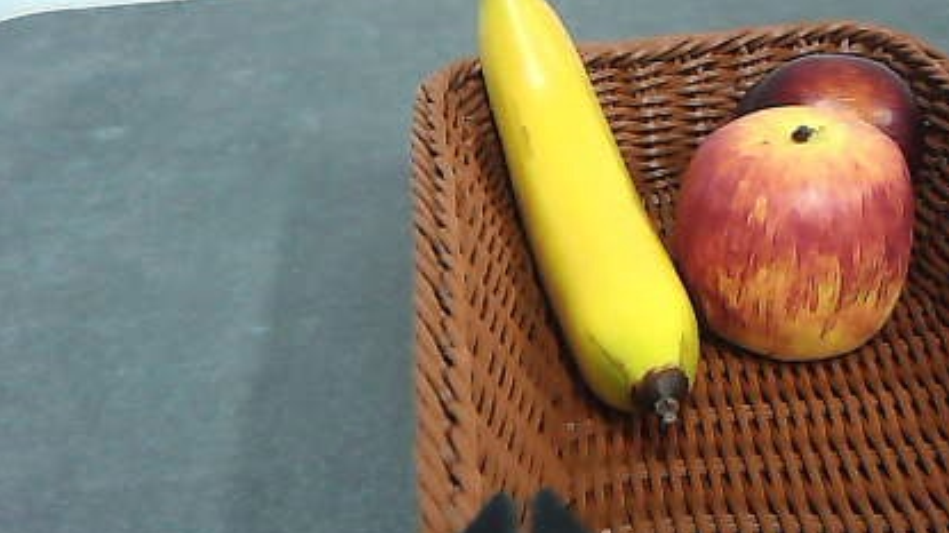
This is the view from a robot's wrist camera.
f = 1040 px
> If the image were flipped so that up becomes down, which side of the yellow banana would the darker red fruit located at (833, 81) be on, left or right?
right
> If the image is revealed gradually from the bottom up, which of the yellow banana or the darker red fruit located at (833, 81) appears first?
the yellow banana
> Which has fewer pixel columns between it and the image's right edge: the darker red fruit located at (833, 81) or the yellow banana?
the darker red fruit
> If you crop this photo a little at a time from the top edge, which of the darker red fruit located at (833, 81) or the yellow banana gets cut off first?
the darker red fruit
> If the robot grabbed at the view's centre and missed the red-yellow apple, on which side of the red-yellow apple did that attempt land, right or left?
left
